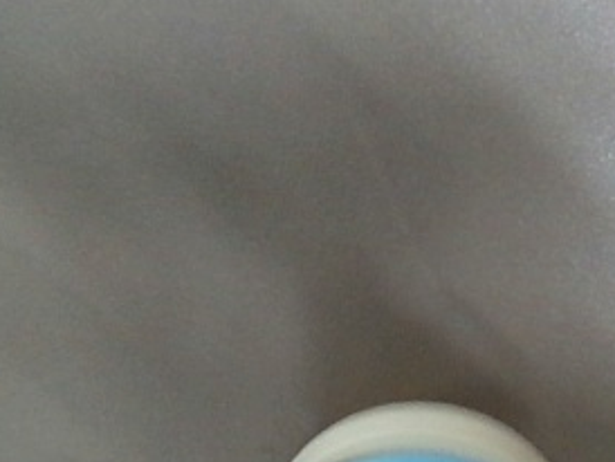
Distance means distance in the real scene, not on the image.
Point (135,119) lies at a distance from point (10,84) of about 0.025 metres.
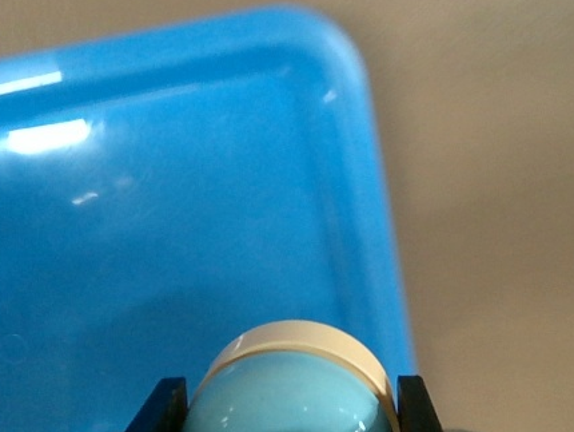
Point (393,18) lies at a distance from point (458,218) of about 0.104 metres.
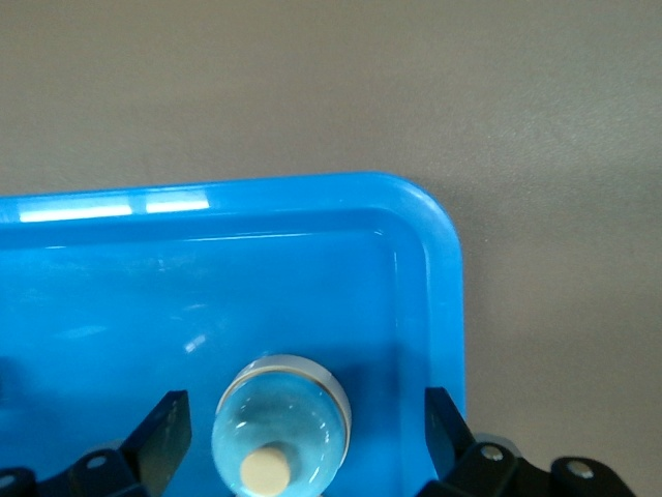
Point (154,210) lies at a distance from point (544,154) of about 0.169 metres.
